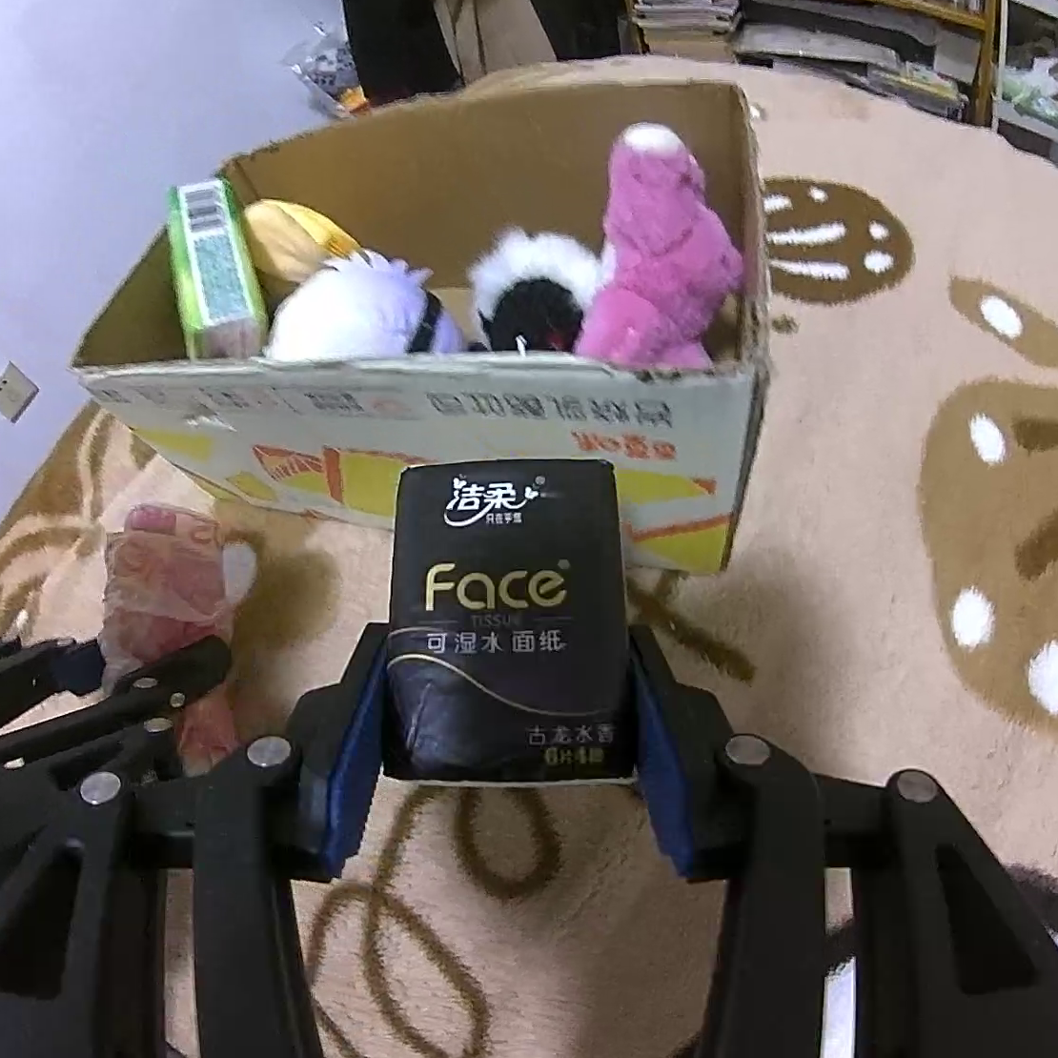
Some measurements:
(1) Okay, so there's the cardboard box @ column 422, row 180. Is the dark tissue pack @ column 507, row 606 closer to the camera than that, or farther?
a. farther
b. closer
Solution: b
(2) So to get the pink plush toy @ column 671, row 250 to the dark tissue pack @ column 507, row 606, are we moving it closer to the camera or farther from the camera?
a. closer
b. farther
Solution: a
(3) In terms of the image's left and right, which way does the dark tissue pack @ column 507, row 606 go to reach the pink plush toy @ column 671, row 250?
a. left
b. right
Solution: b
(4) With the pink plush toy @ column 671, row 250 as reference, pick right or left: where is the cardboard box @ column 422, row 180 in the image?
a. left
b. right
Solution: a
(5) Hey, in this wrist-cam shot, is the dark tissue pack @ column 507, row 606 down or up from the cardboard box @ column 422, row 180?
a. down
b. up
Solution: a
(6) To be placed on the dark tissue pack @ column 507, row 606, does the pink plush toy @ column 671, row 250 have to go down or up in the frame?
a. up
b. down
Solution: b
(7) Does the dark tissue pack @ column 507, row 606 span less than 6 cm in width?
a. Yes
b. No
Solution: a
